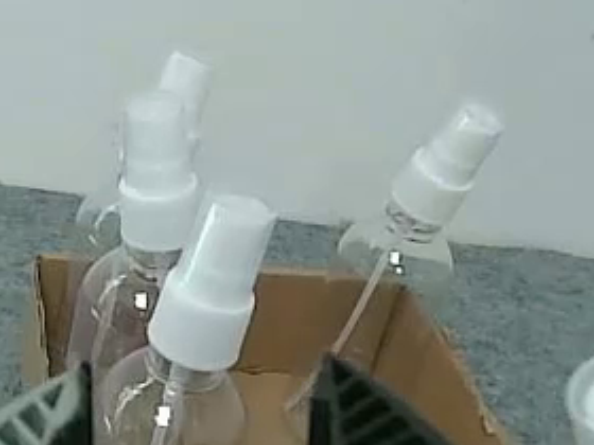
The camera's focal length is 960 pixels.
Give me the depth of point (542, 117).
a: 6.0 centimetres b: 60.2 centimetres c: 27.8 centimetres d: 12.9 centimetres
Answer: b
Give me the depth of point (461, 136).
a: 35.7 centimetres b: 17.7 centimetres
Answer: a
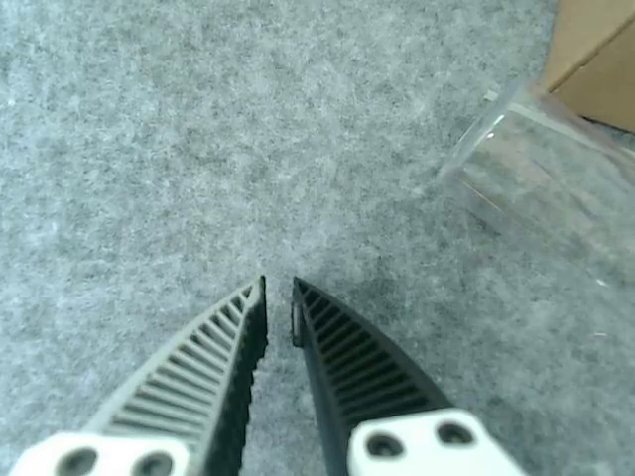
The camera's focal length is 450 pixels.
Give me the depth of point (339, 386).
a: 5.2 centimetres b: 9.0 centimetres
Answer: b
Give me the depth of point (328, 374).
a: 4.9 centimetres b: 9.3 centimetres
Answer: b
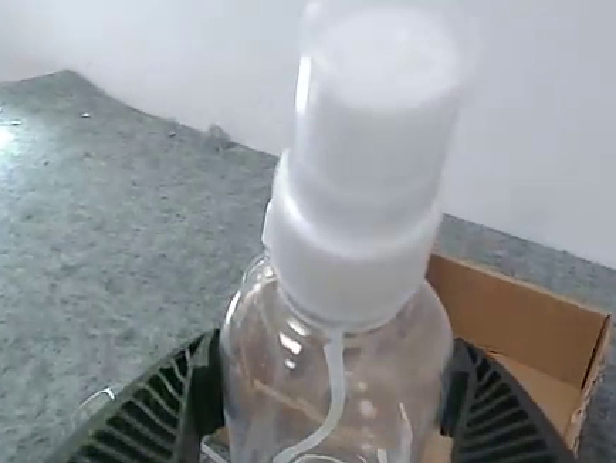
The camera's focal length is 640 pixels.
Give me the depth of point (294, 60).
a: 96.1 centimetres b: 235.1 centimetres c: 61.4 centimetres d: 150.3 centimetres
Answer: c
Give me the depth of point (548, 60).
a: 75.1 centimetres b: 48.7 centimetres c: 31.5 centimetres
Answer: b
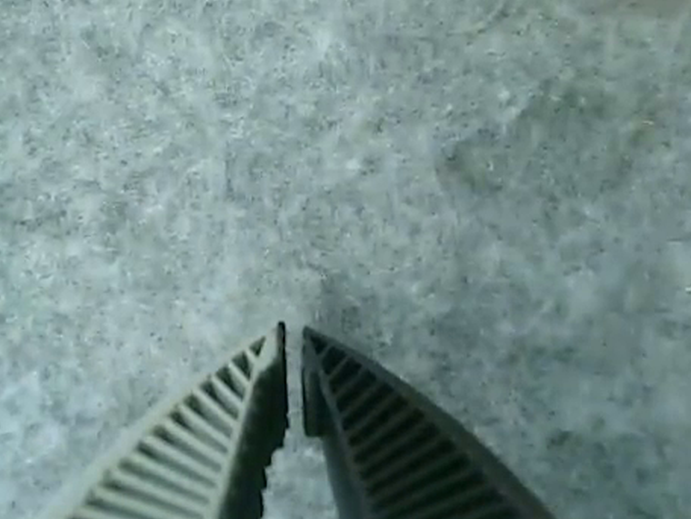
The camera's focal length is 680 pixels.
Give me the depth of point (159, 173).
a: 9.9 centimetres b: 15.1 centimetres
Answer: b
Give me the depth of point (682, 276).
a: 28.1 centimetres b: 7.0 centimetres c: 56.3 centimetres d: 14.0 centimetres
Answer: d
